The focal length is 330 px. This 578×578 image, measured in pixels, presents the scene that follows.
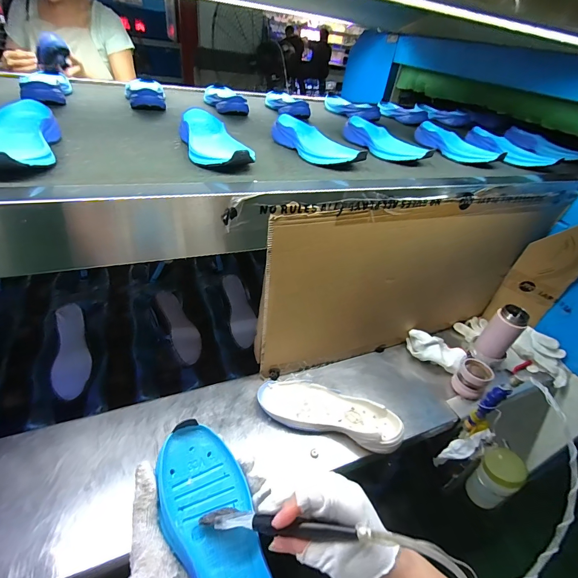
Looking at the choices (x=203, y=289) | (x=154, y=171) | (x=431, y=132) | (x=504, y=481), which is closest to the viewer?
(x=154, y=171)

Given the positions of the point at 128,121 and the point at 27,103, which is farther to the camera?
the point at 128,121

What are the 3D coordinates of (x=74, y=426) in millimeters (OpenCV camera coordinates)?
(-383, 245, 588)

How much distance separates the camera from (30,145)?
440 millimetres

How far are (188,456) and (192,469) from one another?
0.014 metres

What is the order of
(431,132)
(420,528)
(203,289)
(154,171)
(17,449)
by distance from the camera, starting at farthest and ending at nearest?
(420,528)
(203,289)
(431,132)
(17,449)
(154,171)

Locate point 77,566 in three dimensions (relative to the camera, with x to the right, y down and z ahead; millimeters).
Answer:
(-300, 395, 468)

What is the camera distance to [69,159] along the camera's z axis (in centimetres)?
48.5

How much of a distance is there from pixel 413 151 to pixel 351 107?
1.469 feet

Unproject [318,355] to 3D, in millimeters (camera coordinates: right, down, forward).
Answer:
(67, 153, 759)

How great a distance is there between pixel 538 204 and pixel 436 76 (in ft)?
2.287

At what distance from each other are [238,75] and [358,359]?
1.862 meters

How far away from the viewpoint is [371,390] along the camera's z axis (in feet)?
2.444

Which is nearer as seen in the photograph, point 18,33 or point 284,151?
point 284,151

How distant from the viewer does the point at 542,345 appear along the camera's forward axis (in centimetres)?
86.8

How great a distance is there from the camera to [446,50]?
1078mm

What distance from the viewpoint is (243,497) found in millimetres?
357

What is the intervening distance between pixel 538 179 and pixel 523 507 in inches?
42.02

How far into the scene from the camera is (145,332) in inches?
33.23

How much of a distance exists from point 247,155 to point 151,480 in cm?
42.0

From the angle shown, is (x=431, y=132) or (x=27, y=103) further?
(x=431, y=132)

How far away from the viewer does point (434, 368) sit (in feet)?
2.717

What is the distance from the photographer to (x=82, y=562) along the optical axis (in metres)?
0.472
